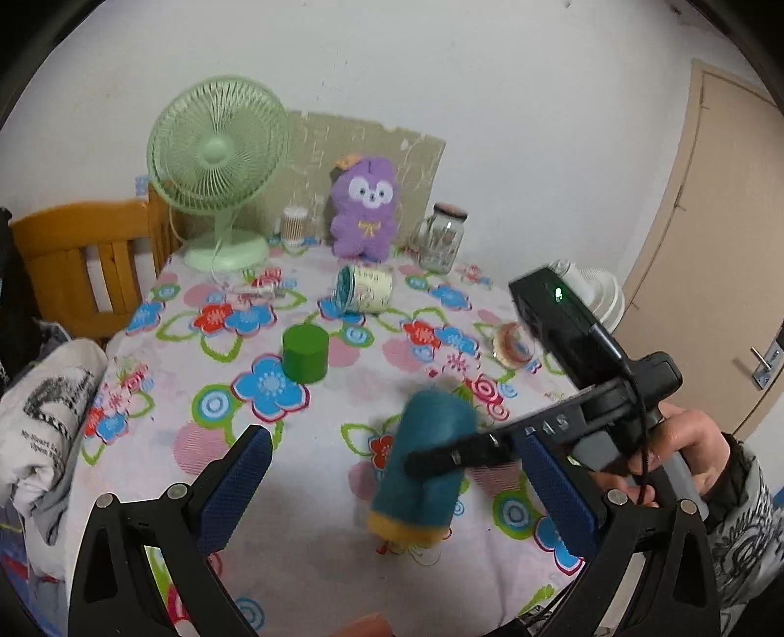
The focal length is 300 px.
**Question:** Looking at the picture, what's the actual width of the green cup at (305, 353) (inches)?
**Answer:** 1.9 inches

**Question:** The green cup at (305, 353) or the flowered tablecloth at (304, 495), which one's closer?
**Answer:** the flowered tablecloth

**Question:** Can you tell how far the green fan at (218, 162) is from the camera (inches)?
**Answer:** 11.9 inches

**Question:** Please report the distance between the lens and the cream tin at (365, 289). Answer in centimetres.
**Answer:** 40.2 centimetres

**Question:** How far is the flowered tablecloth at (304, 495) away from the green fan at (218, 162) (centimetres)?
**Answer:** 41.1 centimetres

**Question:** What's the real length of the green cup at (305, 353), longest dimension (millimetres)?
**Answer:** 67 millimetres

